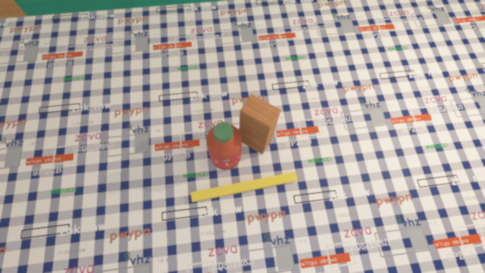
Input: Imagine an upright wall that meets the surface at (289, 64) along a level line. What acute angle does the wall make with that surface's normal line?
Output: 0°
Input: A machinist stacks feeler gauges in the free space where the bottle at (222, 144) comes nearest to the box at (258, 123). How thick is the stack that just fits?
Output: 1 cm
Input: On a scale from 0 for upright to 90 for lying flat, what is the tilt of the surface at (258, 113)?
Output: 90°
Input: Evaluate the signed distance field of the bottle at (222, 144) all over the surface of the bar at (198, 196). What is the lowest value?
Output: 3 cm
